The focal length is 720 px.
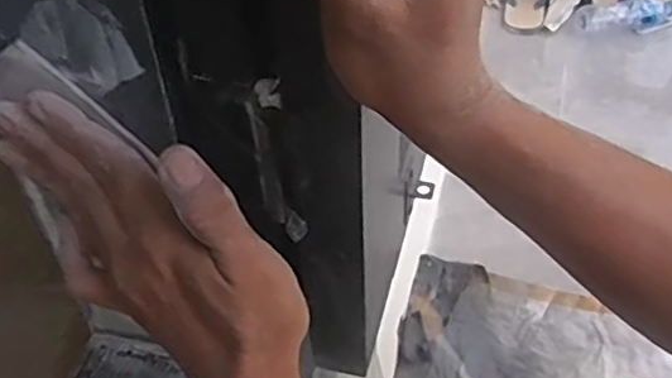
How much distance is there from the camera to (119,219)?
33.1cm

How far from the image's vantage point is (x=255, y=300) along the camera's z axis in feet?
1.032

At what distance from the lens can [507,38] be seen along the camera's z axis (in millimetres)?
1444

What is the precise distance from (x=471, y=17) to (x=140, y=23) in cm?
13.0

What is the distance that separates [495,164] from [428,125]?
0.034 meters

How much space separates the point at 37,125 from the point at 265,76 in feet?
0.352

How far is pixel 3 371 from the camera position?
0.944 meters

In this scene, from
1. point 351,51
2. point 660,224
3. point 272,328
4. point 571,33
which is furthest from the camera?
point 571,33

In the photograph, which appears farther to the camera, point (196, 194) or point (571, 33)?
point (571, 33)

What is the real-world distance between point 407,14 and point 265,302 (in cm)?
14.3

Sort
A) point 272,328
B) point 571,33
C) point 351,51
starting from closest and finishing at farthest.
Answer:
point 351,51, point 272,328, point 571,33

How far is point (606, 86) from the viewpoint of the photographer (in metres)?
1.339

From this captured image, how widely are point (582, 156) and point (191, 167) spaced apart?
0.160 m

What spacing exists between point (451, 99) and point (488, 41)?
1235 millimetres

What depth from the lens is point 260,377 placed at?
0.319 metres

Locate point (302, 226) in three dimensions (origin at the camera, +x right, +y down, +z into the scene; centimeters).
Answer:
(-1.6, 1.8, 35.8)

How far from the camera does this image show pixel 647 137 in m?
1.229

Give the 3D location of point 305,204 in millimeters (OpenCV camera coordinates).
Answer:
(-14, 7, 346)

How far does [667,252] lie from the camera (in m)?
0.288

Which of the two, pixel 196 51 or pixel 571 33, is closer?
pixel 196 51

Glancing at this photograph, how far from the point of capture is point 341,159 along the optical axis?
32.8 cm

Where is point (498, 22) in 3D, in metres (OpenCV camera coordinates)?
(0.341, -0.350, 1.481)

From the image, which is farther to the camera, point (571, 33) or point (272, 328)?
point (571, 33)
